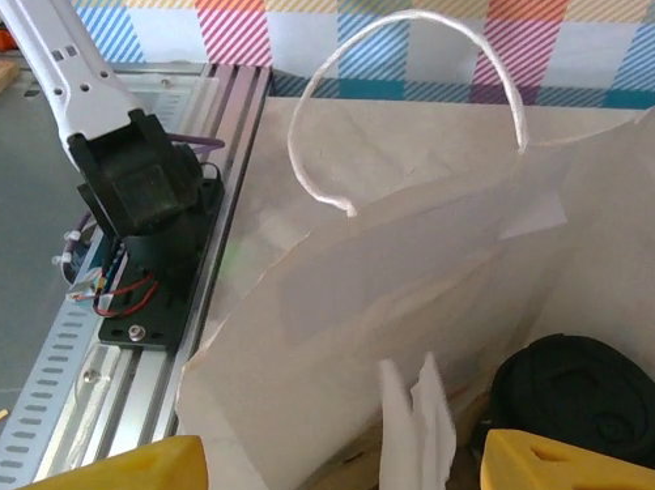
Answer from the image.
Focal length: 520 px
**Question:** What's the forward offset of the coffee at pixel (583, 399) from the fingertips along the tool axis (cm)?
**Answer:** The coffee at pixel (583, 399): 13.3 cm.

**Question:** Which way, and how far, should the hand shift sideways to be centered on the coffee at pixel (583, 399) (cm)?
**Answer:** Close to 12.2 cm to the right.

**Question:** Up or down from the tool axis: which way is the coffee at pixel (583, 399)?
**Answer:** The gripper should go down.

